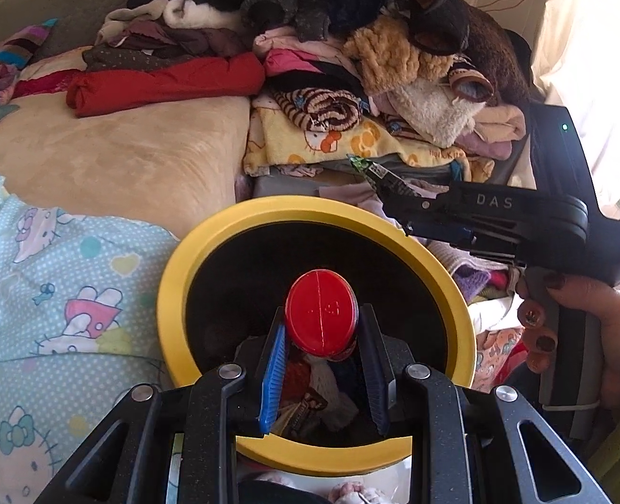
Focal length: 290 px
Question: Give me the range from the camera to point [224, 180]. No need to be exact. Tell me briefly.
Answer: It's 21 inches away.

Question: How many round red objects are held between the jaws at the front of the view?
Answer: One

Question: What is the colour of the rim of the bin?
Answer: Yellow

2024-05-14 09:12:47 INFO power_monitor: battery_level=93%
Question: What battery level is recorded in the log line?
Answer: 93%

Question: depth of the yellow-rimmed bin located at [457, 316]
No need to be exact. Tell me briefly.
Answer: Somewhere near 10 inches.

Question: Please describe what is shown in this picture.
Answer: A gripper holds a red-topped object over an open bin, beside a patterned sheet and piles of folded clothes and fabrics, while another gripping device is held by a hand on the right.

Question: depth from camera for point [328, 328]
No need to be exact. Tell me briefly.
Answer: It's 4 inches away.

